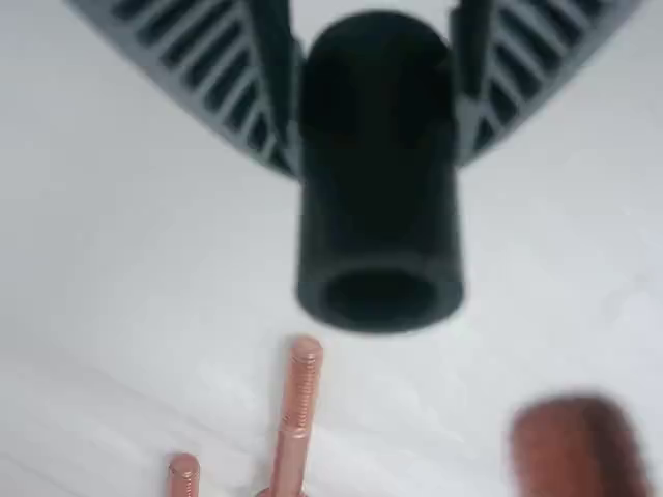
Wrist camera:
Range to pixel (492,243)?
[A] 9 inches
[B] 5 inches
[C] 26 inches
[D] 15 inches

[A]

